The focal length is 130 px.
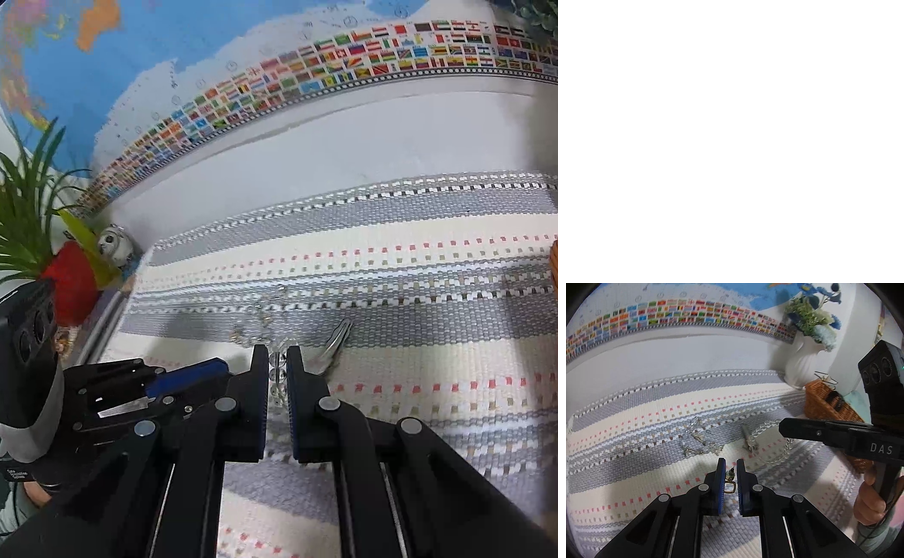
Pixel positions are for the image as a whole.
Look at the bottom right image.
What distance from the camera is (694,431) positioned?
18.5 cm

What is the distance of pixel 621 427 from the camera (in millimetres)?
152

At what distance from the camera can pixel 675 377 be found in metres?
0.24

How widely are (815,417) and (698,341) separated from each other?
0.30 meters

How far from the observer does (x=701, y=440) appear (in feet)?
0.58

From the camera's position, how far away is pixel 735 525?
0.368 feet

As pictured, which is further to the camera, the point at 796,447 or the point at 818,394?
the point at 818,394

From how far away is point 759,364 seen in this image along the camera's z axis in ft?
1.16

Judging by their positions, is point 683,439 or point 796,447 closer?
point 683,439

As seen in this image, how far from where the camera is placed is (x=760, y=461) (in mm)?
174

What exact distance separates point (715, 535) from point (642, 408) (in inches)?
8.47

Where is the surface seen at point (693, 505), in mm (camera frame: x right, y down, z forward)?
(-23, 45, 64)

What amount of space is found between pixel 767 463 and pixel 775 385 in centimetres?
25.0

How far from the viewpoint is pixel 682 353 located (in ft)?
0.73

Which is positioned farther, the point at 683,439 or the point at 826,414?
the point at 826,414

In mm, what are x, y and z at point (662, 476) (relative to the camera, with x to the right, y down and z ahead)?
(-83, 58, 132)

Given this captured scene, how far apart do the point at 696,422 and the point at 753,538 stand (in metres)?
0.18
